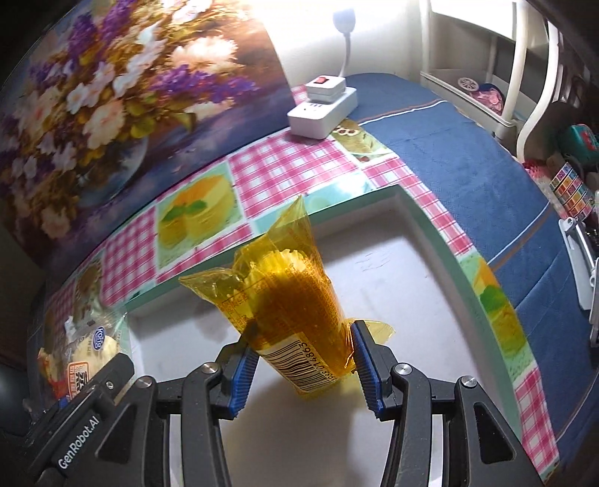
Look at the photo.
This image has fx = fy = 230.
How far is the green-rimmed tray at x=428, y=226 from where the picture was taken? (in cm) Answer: ~15 centimetres
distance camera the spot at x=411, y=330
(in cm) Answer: ~15 centimetres
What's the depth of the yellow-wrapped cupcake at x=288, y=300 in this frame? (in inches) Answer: ~4 inches
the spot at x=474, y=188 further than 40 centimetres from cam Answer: no
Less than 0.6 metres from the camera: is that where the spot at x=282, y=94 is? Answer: yes
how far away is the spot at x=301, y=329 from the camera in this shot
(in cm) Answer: ~10 centimetres
